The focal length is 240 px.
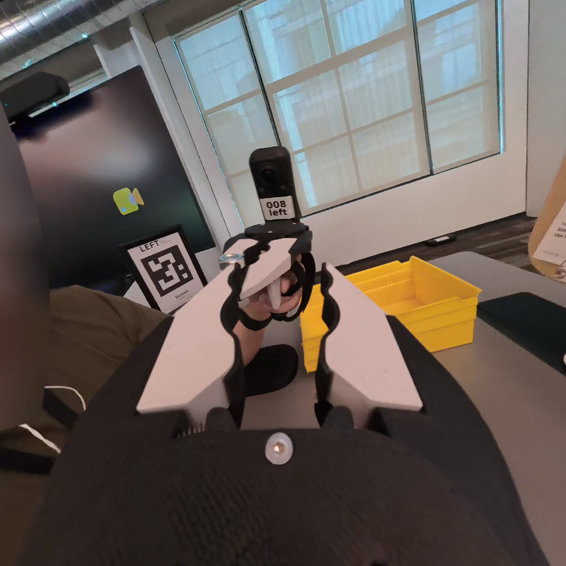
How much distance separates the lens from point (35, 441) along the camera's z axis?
257mm

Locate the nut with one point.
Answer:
[231,258]

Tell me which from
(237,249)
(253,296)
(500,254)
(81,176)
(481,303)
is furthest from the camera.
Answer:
(500,254)

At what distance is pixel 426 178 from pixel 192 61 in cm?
278.3

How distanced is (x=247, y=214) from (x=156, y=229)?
1.61 m

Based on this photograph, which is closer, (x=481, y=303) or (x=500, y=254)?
(x=481, y=303)

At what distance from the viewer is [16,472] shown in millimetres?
235

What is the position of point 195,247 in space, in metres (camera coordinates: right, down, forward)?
(-0.549, -0.223, 1.491)

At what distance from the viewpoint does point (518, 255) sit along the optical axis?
2.02m

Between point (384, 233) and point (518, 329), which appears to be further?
point (384, 233)

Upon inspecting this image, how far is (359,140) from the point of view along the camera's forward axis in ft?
8.63

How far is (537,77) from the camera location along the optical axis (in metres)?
2.24

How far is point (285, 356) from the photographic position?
50.8cm

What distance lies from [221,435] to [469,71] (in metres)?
3.70

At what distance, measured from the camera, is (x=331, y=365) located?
0.238 feet

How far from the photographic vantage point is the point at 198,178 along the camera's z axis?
99.74 inches

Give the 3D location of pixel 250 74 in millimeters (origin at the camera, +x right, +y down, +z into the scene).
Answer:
(-335, -2164, 2467)

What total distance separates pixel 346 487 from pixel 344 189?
3.07 meters
